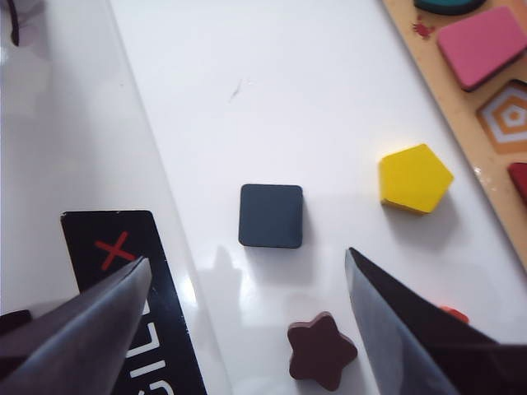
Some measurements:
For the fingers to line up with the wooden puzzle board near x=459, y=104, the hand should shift 0.11 meters to the right.
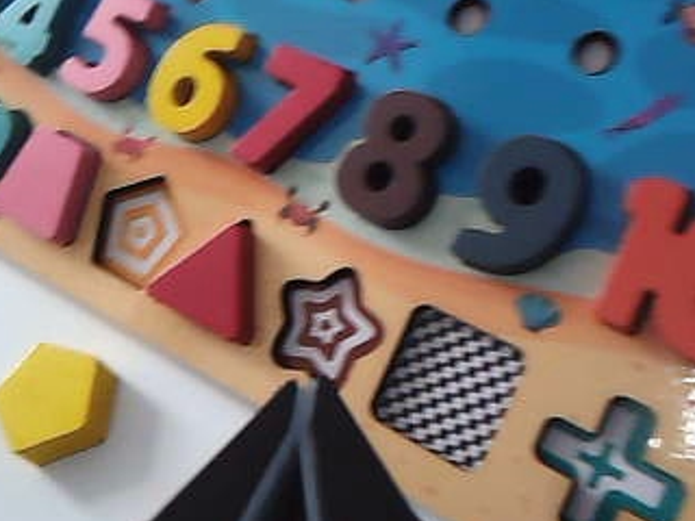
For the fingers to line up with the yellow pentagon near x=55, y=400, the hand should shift 0.08 meters to the left.
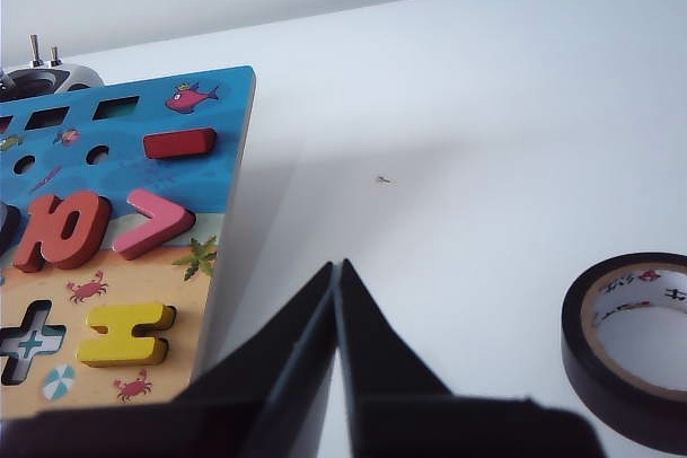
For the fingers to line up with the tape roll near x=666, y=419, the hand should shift 0.09 meters to the right.
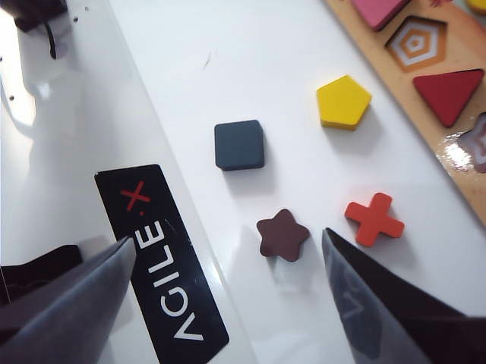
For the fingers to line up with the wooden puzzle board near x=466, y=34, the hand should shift 0.14 meters to the right.
